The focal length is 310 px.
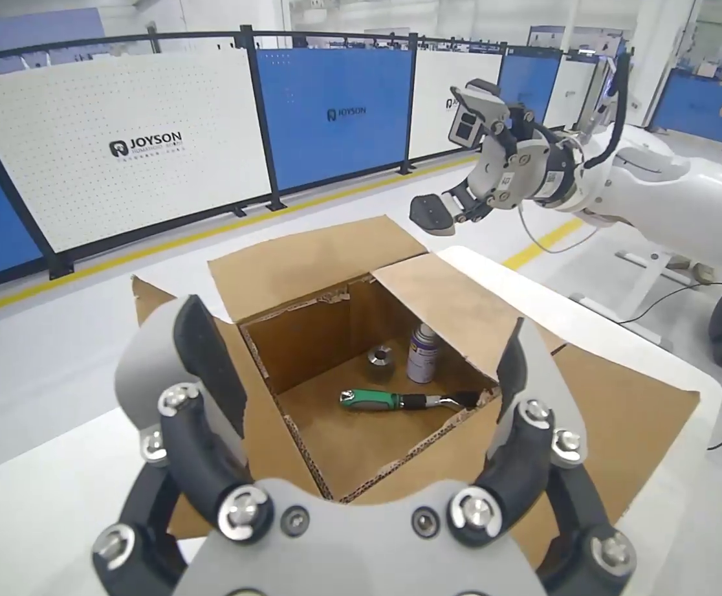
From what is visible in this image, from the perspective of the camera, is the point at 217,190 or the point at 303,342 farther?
the point at 217,190

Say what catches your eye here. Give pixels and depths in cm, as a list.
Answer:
- metal socket [382, 360]: 45.1 cm
- upright spray can [423, 353]: 42.7 cm
- green-handled ratchet [392, 401]: 43.4 cm

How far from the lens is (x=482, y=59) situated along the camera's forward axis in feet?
10.67

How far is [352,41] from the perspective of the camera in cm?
258.9

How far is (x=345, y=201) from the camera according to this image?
2705 mm

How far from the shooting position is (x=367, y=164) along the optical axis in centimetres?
304.5

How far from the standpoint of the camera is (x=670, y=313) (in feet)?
4.98

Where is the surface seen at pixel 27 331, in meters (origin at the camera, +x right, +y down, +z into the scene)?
(-1.665, 0.165, 1.434)

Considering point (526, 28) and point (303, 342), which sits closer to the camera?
point (303, 342)

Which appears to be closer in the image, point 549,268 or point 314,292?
point 314,292

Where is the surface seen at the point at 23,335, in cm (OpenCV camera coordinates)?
(-166.7, 18.3, 141.5)

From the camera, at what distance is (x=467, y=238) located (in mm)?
2299

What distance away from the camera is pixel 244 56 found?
6.497 feet

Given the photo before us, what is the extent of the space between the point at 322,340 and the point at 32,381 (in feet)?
5.17

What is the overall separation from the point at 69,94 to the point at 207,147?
75.3 cm

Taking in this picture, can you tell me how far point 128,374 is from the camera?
7.5cm

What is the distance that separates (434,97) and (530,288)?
3171 mm

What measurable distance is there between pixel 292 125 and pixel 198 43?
78.0 centimetres
